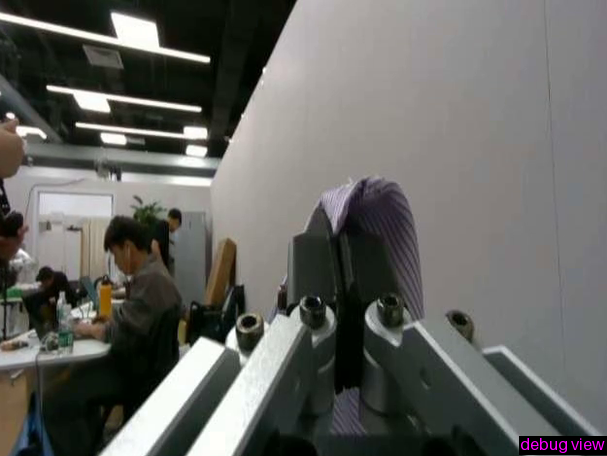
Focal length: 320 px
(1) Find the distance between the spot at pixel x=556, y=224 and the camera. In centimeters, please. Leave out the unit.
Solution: 54.7
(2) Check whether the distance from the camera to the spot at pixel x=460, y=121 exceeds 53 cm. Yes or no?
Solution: Yes
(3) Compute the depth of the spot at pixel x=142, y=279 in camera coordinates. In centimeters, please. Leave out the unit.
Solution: 179.4
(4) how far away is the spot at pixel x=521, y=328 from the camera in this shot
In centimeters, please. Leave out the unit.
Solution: 59.9
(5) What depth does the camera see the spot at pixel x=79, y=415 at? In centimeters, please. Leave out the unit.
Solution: 175.0
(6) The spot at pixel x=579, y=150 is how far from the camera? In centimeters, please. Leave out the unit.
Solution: 51.5
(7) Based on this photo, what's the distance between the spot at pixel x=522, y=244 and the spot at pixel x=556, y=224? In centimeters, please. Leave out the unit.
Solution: 6.2
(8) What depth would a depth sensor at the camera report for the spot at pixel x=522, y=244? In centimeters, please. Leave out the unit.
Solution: 59.7
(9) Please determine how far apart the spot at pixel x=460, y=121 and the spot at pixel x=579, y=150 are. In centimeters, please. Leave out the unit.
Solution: 25.4
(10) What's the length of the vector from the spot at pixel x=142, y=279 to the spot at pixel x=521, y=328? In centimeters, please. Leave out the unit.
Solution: 179.4
